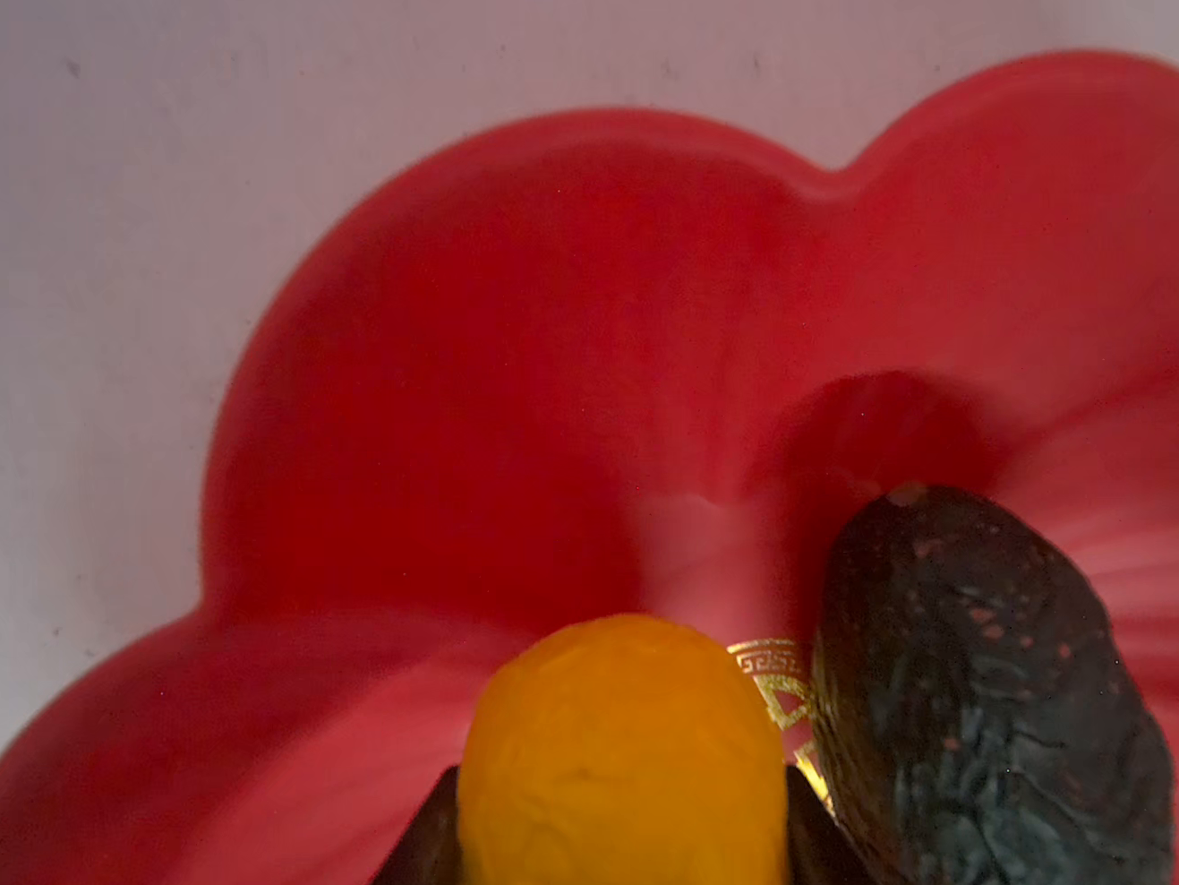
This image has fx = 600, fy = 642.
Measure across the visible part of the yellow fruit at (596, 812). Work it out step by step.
Actual span ≈ 4.3 cm
Edges: (458, 812), (786, 812)
Span in the image = 786 - 458 = 328 px
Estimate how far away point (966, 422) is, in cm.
11.6
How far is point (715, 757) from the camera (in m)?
0.079
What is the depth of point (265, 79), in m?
0.103
